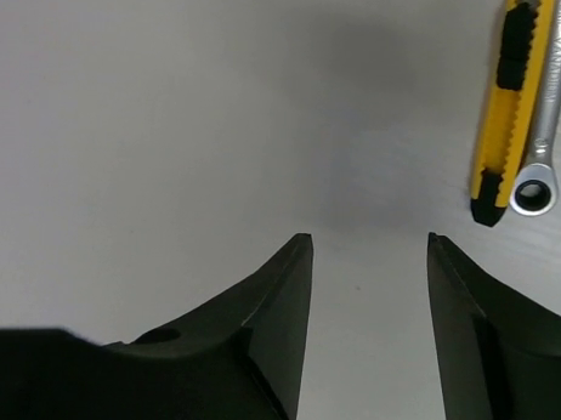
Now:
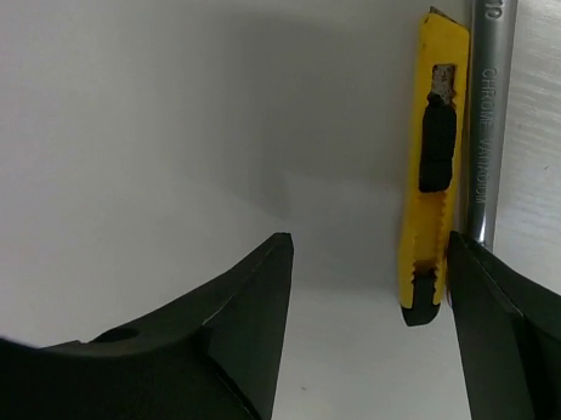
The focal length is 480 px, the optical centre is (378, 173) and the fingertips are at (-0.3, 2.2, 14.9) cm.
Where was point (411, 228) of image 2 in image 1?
[489, 122]
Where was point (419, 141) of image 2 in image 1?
[500, 40]
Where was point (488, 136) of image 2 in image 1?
out of view
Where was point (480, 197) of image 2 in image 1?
[549, 96]
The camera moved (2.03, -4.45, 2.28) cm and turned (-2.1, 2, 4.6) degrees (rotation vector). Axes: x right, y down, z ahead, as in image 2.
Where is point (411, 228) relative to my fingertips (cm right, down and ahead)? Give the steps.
In image 1: (489, 122)
Lens distortion: small
Without the rotation = (489, 122) rotated by (2.1, -2, -4.6) degrees = (467, 97)
Parallax in y = 97 − 228 = -131 px
Pixels from centre = 97 − 173 = -76 px
Depth = (focal length × move down − pixels from centre × move ahead) / parallax = (480 × (-4.45) − (-76) × 2.28) / (-131) = (-2136 − (-173.28)) / (-131) = -1962.72 / (-131) = 15.0 cm
Right of the camera = (x − centre x) × depth / focal length = (411 − 378) × 15.0 / 480 = 1.0 cm
Down from the camera = (y − centre y) × depth / focal length = (228 − 173) × 15.0 / 480 = 1.7 cm
Offset = (right, down, depth) − fingertips = (1.0, 1.7, 15.0) − (-0.3, 2.2, 14.9) = (1.3, -0.5, 0.1) cm
Between the fingers? yes
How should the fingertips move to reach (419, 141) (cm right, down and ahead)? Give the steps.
In image 1: (500, 40)
Lens distortion: small
Without the rotation = (500, 40) rotated by (2.1, -2, -4.6) degrees = (472, 13)
Parallax in y = 13 − 141 = -128 px
Pixels from centre = 13 − 173 = -160 px
Depth = (focal length × move down − pixels from centre × move ahead) / parallax = (480 × (-4.45) − (-160) × 2.28) / (-128) = (-2136 − (-364.8)) / (-128) = -1771.2 / (-128) = 13.8 cm
Right of the camera = (x − centre x) × depth / focal length = (419 − 378) × 13.8 / 480 = 1.2 cm
Down from the camera = (y − centre y) × depth / focal length = (141 − 173) × 13.8 / 480 = -0.9 cm
Offset = (right, down, depth) − fingertips = (1.2, -0.9, 13.8) − (-0.3, 2.2, 14.9) = (1.5, -3.1, -1.1) cm
Between the fingers? no
